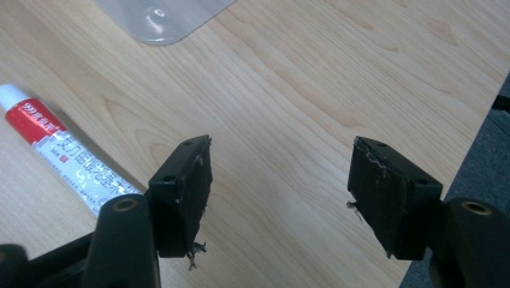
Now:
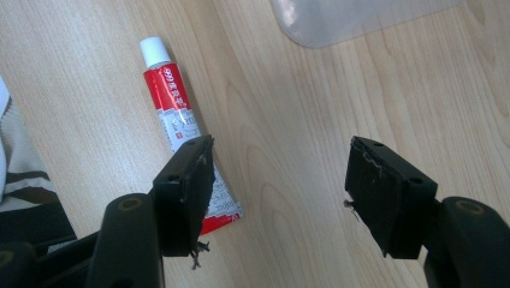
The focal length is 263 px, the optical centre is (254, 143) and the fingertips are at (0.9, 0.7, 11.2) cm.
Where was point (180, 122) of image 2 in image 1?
[58, 146]
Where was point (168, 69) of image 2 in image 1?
[28, 103]
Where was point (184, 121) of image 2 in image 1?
[63, 143]
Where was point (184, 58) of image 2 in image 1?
[53, 97]
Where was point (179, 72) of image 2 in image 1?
[45, 105]
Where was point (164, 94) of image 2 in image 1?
[31, 126]
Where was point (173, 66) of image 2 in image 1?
[34, 101]
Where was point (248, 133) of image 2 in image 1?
[144, 135]
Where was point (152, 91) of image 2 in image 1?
[19, 130]
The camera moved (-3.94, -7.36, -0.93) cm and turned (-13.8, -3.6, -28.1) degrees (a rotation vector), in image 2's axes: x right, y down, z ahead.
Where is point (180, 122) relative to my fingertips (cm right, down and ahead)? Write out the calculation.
Same point in image 1: (58, 146)
Lens distortion: small
Without the rotation = (58, 146) rotated by (13.8, 3.6, 28.1) degrees = (107, -7)
Shift in y = -7 − 122 = -129 px
Pixels from centre = -7 − 143 = -150 px
Depth = (focal length × move down − pixels from centre × move ahead) / shift = (263 × (-7.36) − (-150) × (-0.93)) / (-129) = (-1935.68 − 139.5) / (-129) = -2075.18 / (-129) = 16.1 cm
Right of the camera = (x − centre x) × depth / focal length = (180 − 254) × 16.1 / 263 = -4.5 cm
Down from the camera = (y − centre y) × depth / focal length = (122 − 143) × 16.1 / 263 = -1.3 cm
Offset = (right, down, depth) − fingertips = (-4.5, -1.3, 16.1) − (0.9, 0.7, 11.2) = (-5.4, -2.0, 4.9) cm
Between the fingers? no
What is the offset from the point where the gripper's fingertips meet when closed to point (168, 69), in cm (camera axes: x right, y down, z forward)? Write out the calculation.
Same point in image 1: (28, 103)
Lens distortion: small
Without the rotation = (28, 103) rotated by (13.8, 3.6, 28.1) degrees = (94, -68)
Shift in y = -68 − 69 = -137 px
Pixels from centre = -68 − 143 = -211 px
Depth = (focal length × move down − pixels from centre × move ahead) / shift = (263 × (-7.36) − (-211) × (-0.93)) / (-137) = (-1935.68 − 196.23) / (-137) = -2131.91 / (-137) = 15.6 cm
Right of the camera = (x − centre x) × depth / focal length = (168 − 254) × 15.6 / 263 = -5.1 cm
Down from the camera = (y − centre y) × depth / focal length = (69 − 143) × 15.6 / 263 = -4.4 cm
Offset = (right, down, depth) − fingertips = (-5.1, -4.4, 15.6) − (0.9, 0.7, 11.2) = (-6.0, -5.1, 4.4) cm
Between the fingers? no
